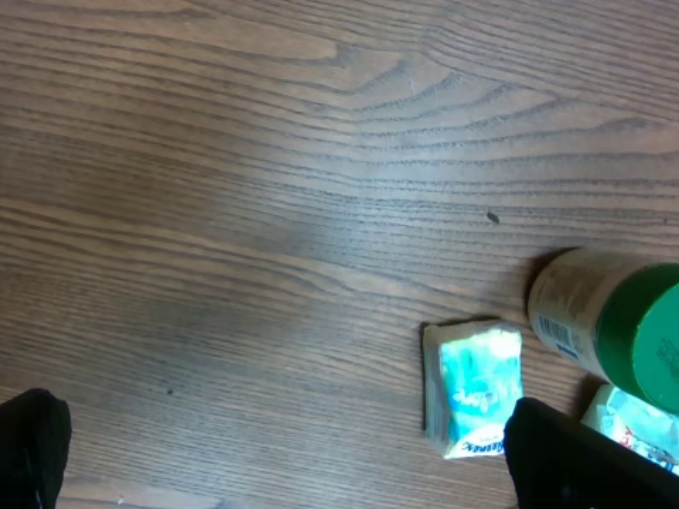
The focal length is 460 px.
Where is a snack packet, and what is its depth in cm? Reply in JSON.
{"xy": [473, 351], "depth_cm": 25.1}
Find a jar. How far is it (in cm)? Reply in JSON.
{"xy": [633, 313], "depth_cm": 19.9}
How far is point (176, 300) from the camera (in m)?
0.271
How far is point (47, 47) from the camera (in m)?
0.249
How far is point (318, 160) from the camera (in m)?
0.262
